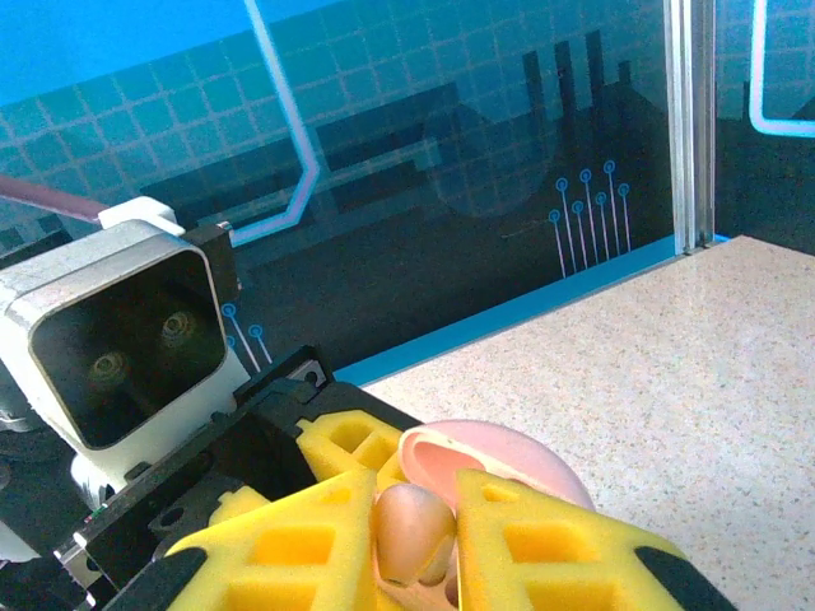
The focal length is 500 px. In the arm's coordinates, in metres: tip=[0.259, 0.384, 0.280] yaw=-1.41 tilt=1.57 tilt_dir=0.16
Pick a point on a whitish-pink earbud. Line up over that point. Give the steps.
Whitish-pink earbud: pixel (415, 528)
Spot straight below the gripper: below the image
Error right in the image ≈ 0.001 m
Error up in the image ≈ -0.012 m (measured in the arm's xy plane; from this camera angle, the point appears above the landing spot)
Image right, in the arm's axes = (cos(yaw), sin(yaw)) = (cos(-1.41), sin(-1.41)) = (0.160, -0.987)
Image up, in the arm's axes = (-sin(yaw), cos(yaw)) = (0.987, 0.160)
Move = error right × image right + error up × image up = 0.001 × (0.160, -0.987) + (-0.012) × (0.987, 0.160) = (-0.012, -0.003) m
Goal = tip + move = (0.259, 0.384) + (-0.012, -0.003) = (0.247, 0.381) m
Length of the move = √((-0.012)² + (-0.003)²) = 0.012 m
Lined up to begin with (within 0.02 m)? 0.012 < 0.02, so yes
